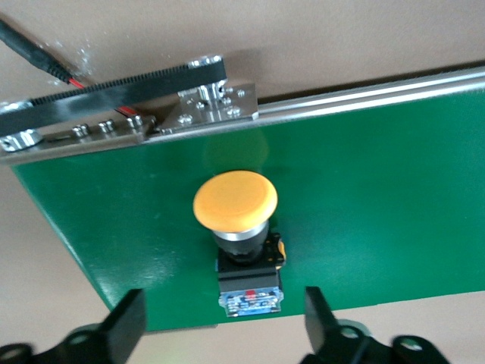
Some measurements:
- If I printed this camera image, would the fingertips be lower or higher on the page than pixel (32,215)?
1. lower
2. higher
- 1
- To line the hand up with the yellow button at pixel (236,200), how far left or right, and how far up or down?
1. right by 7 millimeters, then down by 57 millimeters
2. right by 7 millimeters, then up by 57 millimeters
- 2
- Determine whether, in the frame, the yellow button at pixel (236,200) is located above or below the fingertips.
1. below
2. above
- 2
